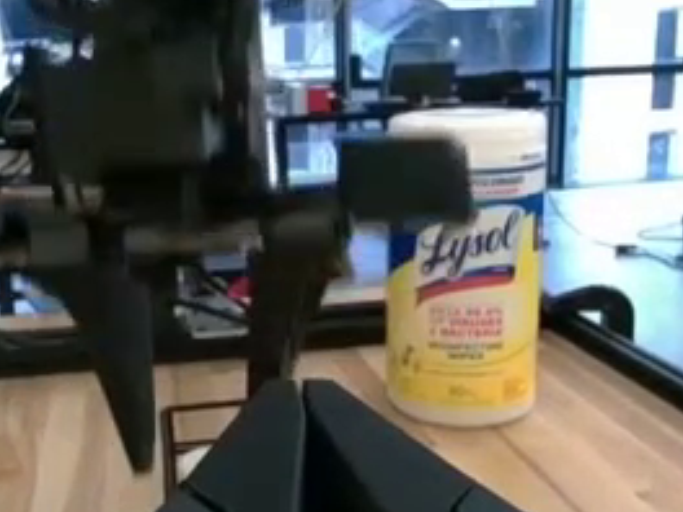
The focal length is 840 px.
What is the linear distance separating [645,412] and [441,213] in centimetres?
40.2

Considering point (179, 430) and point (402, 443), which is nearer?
point (402, 443)

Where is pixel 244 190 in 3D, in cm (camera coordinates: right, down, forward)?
(-3.1, -2.1, 26.4)

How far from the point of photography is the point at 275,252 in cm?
27.5

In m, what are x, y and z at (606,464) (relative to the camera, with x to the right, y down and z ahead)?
(0.165, 0.131, 0.550)

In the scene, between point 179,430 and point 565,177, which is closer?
point 179,430

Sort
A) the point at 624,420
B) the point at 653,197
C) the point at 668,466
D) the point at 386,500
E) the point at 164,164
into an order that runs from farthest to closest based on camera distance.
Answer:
the point at 653,197
the point at 624,420
the point at 668,466
the point at 164,164
the point at 386,500

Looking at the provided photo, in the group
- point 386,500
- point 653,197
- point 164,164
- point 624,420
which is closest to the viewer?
point 386,500

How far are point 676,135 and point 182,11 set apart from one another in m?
5.521

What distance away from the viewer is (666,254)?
4112mm

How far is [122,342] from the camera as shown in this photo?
0.279m

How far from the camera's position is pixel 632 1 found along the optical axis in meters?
5.129

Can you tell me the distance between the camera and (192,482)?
0.243ft

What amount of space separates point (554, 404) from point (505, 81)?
4.568 m

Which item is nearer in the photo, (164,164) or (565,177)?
(164,164)

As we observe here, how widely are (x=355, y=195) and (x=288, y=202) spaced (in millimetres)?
23

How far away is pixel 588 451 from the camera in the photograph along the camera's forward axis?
56.6 cm

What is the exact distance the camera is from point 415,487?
0.076 metres

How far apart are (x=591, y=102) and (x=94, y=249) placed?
5.248 meters

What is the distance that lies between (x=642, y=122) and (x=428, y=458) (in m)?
5.557

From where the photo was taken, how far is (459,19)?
195.40 inches

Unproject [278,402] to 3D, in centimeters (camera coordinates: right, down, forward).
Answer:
(-0.8, 1.7, 9.6)

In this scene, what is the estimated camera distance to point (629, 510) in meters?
0.495
